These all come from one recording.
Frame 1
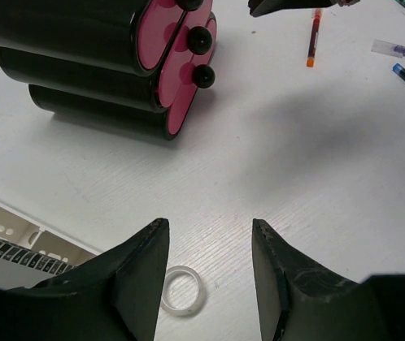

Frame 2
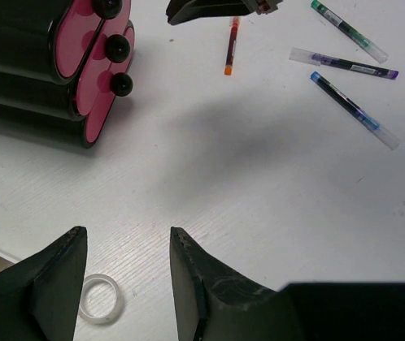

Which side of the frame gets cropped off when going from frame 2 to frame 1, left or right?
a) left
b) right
b

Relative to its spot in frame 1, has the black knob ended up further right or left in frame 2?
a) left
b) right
a

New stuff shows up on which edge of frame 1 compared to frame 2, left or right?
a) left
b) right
a

